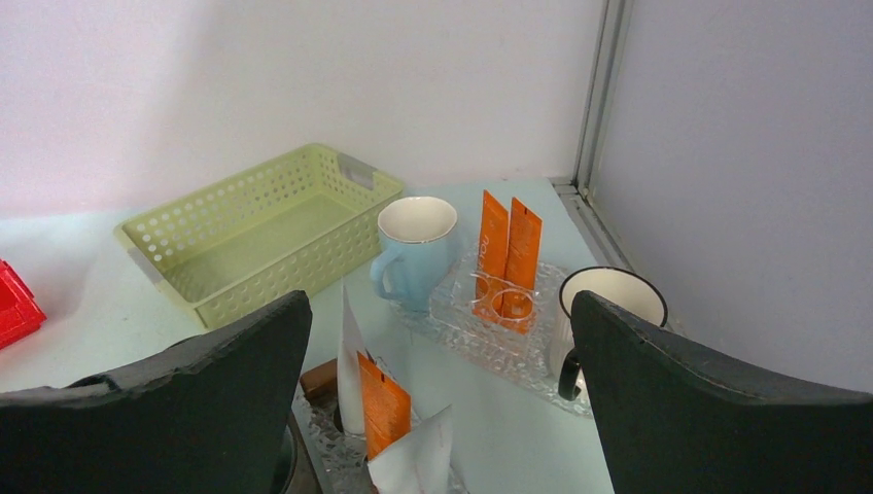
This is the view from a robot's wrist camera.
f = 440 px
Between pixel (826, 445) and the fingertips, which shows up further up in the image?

the fingertips

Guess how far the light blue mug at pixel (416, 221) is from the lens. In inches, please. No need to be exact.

around 19 inches

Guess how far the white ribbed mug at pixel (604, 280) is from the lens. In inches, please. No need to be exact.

around 16 inches

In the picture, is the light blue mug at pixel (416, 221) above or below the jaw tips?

above

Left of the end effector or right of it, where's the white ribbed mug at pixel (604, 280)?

right

